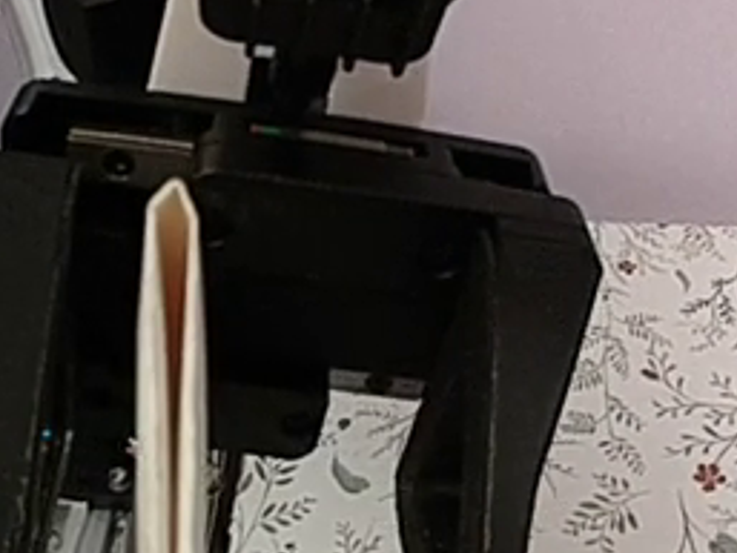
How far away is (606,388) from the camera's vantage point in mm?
547

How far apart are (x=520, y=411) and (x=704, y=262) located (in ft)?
1.770

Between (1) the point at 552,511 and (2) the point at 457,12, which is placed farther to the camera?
(2) the point at 457,12

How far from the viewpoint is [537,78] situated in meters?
0.670

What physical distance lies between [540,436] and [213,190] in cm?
6.5

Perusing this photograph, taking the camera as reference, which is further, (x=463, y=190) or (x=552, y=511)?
(x=552, y=511)

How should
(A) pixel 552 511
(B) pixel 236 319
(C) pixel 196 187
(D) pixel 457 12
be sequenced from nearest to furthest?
(C) pixel 196 187, (B) pixel 236 319, (A) pixel 552 511, (D) pixel 457 12

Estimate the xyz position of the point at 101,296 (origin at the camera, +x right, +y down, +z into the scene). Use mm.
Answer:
(-51, 4, 182)

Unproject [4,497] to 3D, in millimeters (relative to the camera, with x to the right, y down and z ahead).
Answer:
(-48, 29, 121)

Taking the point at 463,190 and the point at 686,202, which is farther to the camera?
the point at 686,202

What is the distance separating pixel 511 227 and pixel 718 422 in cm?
40.8

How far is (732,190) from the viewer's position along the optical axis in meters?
0.717

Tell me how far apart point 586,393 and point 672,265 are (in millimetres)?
147

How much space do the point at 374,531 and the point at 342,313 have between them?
11.96 inches

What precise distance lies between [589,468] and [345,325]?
1.138 ft

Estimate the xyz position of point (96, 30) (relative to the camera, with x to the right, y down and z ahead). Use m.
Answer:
(-0.076, -0.071, 0.266)

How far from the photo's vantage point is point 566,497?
48.4cm

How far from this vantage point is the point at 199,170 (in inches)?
6.39

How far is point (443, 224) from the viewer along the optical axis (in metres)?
0.167

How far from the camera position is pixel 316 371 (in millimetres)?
192

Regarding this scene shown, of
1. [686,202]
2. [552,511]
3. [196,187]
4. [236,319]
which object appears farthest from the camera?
[686,202]

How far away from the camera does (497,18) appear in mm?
647

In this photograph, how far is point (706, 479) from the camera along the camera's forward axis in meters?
0.492
